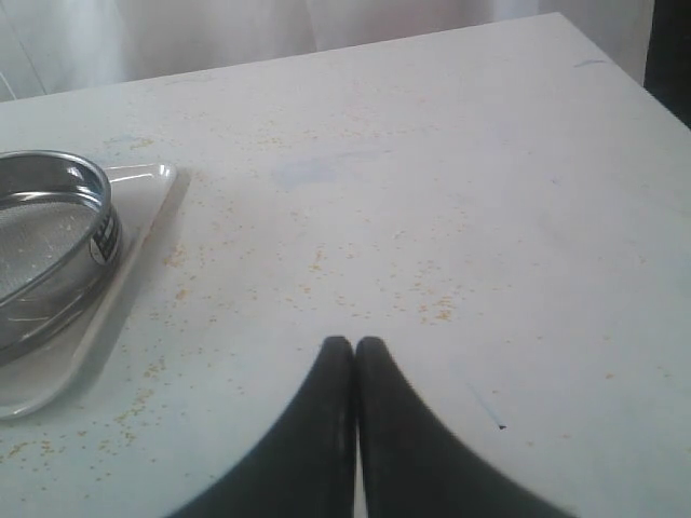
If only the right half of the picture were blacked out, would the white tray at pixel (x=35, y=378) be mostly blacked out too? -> no
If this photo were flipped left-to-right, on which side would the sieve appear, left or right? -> right
